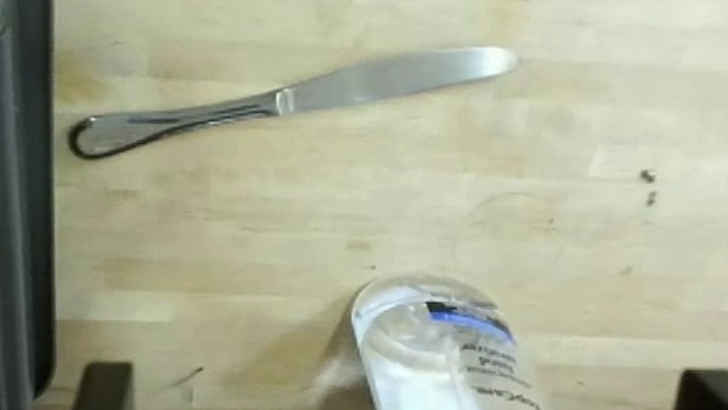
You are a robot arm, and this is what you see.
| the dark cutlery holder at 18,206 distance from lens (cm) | 43 |
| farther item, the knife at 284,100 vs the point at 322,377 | point at 322,377 |
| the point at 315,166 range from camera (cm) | 59 |
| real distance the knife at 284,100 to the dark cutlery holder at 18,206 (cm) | 18 |
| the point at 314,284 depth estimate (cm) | 63 |
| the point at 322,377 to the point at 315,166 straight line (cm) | 16 |
